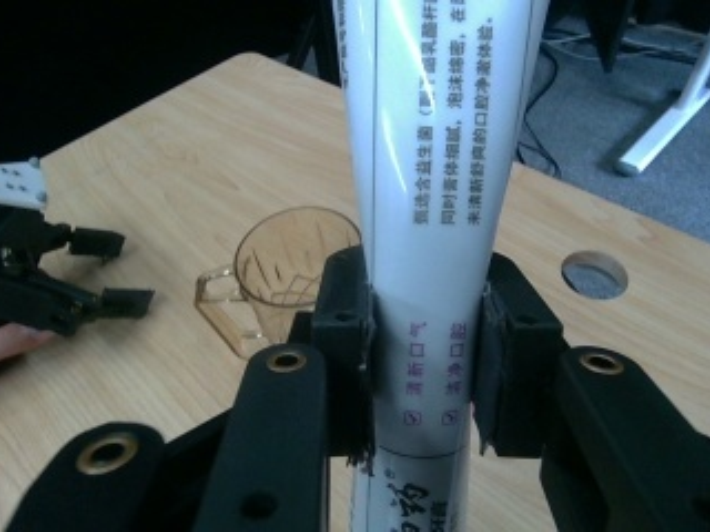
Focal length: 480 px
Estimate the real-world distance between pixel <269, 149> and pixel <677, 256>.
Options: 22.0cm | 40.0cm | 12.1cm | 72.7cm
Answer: 40.0cm
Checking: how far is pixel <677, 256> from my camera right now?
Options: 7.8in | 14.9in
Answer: 14.9in
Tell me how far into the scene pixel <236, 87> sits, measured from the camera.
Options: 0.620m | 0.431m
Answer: 0.620m
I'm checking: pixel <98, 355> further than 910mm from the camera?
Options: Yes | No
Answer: No
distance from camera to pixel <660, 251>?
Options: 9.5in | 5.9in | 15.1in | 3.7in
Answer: 15.1in
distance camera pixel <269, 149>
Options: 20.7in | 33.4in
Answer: 20.7in
